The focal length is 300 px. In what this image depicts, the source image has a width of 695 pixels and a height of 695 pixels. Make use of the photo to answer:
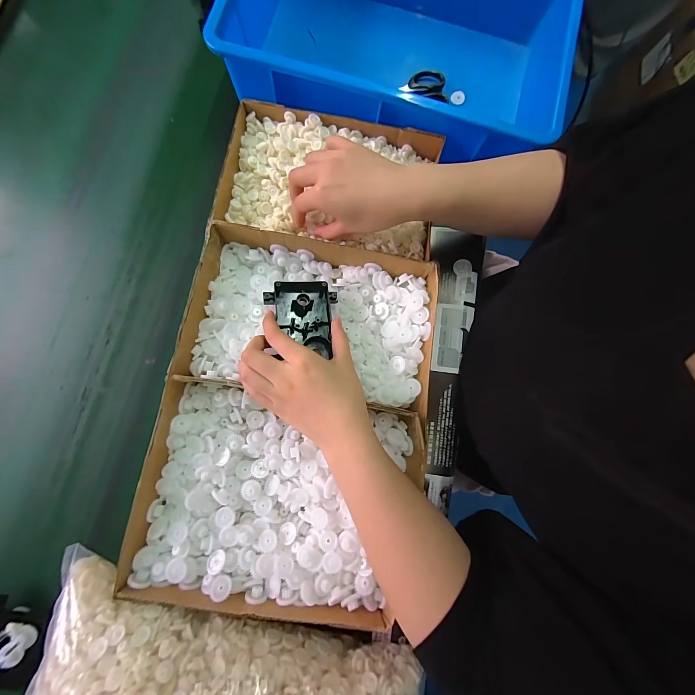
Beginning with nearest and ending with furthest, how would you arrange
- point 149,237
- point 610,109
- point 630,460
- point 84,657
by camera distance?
point 84,657 < point 630,460 < point 149,237 < point 610,109

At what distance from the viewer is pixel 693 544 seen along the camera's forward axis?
26.3cm

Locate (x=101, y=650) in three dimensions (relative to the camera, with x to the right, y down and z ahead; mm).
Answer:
(-196, 241, 242)

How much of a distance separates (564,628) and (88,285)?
0.578 meters

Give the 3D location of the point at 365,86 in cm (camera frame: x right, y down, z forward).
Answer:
(2.0, -28.6, 33.4)

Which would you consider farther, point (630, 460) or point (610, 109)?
point (610, 109)

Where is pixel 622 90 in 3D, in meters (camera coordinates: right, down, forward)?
(0.877, -0.819, 0.967)

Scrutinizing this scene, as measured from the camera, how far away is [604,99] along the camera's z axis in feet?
3.223

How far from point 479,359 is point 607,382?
14.3 centimetres

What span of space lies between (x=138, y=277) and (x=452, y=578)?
1.501ft

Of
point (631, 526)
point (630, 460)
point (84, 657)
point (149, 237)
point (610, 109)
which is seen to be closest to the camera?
point (84, 657)

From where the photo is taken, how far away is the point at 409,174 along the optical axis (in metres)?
0.294

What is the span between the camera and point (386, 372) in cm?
34.7

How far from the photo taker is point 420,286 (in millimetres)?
364

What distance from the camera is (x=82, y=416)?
352mm

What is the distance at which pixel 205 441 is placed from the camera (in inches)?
12.70

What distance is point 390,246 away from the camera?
1.208 ft

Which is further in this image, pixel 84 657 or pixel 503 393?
pixel 503 393

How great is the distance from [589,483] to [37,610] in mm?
583

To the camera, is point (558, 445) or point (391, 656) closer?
point (391, 656)

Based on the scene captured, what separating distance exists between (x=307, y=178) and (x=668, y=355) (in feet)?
1.446

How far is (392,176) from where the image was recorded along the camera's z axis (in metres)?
0.292

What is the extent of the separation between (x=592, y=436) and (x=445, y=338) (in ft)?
0.653
